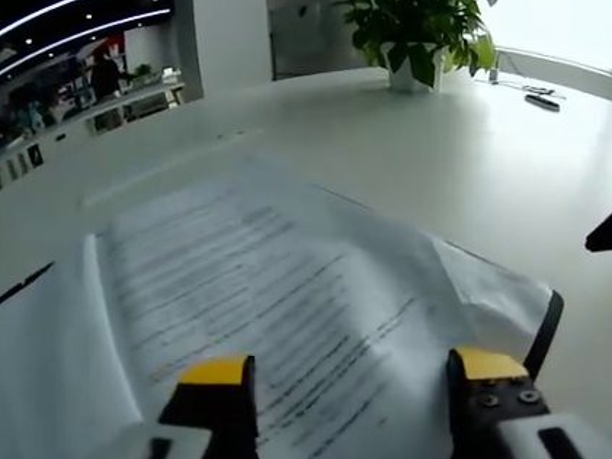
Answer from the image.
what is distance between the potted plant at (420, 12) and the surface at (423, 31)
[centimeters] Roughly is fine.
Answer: 5 cm
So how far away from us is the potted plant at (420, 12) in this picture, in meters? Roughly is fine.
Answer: 0.49 m
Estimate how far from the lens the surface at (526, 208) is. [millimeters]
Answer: 207 mm
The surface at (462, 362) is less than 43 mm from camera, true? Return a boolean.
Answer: False
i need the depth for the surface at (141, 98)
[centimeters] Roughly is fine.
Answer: 192 cm
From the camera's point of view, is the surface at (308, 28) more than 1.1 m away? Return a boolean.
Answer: True
